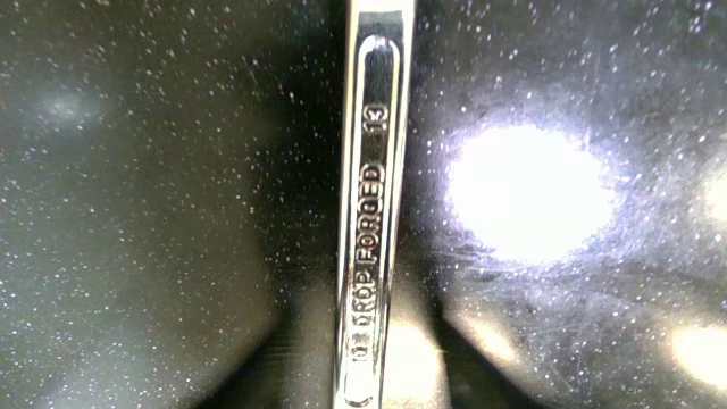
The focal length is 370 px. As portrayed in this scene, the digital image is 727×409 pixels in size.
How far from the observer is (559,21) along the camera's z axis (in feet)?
0.231

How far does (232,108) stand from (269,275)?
4.2 cm

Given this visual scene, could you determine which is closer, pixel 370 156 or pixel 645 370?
pixel 370 156

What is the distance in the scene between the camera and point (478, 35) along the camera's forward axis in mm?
72

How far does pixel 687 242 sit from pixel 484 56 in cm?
6.8

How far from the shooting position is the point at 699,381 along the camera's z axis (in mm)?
101

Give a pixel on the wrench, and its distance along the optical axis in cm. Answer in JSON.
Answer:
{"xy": [369, 205], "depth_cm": 8.4}

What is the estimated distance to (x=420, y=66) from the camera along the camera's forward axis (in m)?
0.076

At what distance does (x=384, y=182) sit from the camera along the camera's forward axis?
0.082 m

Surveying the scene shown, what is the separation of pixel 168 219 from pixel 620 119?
0.344ft

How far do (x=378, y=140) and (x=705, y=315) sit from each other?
96mm

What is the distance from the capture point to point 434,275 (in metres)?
0.092

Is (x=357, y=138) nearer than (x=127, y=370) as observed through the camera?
Yes

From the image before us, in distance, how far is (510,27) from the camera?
7.1 centimetres

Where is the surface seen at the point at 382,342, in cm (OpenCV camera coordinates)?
(0.7, 3.5, 9.4)

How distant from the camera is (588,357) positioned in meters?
0.100

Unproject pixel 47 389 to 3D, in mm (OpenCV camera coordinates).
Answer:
(-92, 55, 109)

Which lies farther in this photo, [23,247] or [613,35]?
[23,247]
